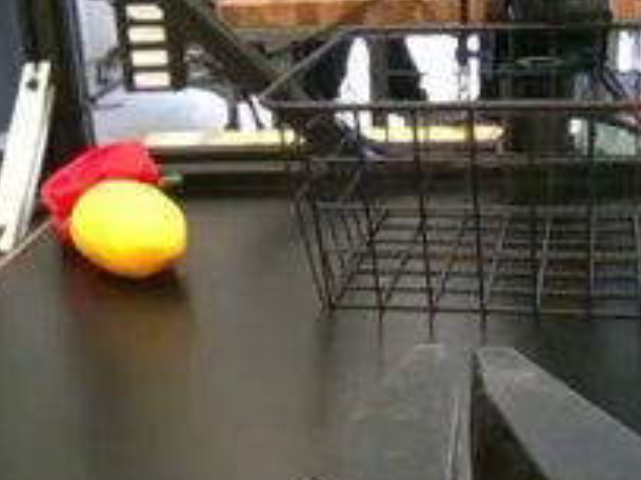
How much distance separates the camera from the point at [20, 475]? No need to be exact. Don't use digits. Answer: Eighteen inches.
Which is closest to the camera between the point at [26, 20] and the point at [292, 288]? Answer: The point at [292, 288].
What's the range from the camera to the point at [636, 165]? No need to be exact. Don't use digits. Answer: Twenty-eight inches.
